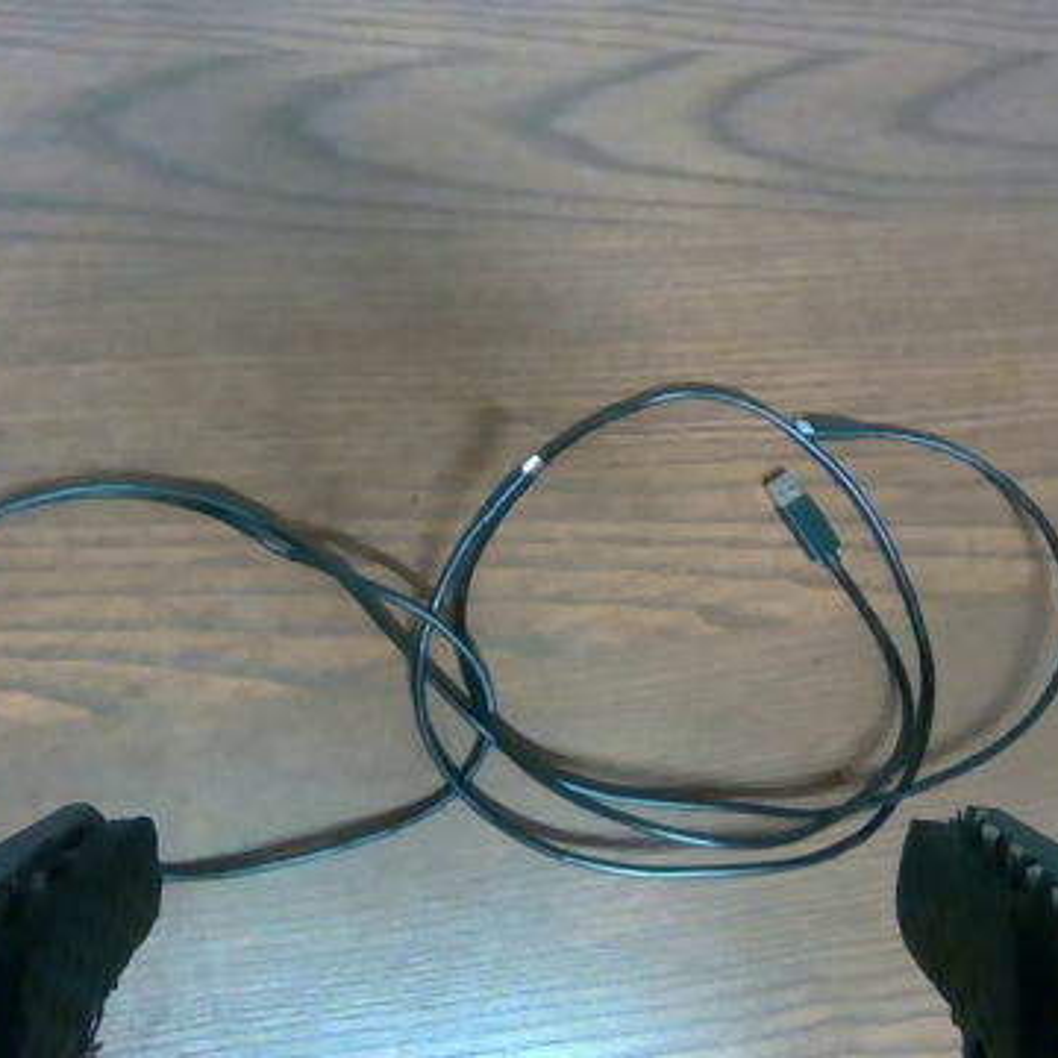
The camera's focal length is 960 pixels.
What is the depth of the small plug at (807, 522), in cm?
41.7
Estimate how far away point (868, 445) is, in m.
0.434
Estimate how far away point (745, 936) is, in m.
0.372
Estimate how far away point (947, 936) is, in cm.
8.8
